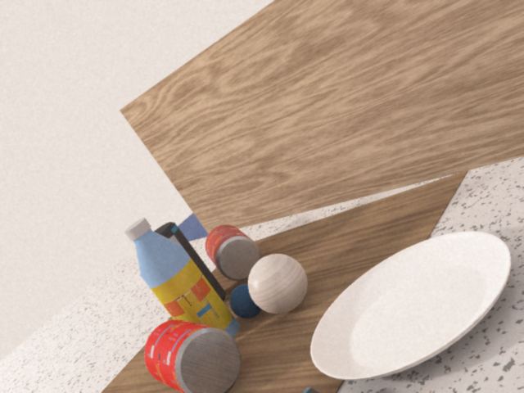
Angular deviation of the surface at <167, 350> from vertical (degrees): 59
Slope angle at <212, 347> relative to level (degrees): 90
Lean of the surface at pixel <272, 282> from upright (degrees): 27
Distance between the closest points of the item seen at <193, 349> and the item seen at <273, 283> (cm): 6
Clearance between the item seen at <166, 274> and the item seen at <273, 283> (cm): 5
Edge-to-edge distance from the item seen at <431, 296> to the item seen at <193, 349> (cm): 10
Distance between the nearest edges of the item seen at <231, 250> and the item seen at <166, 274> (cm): 10
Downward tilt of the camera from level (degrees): 12
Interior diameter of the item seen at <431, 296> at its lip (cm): 20
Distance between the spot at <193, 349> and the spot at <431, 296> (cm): 24
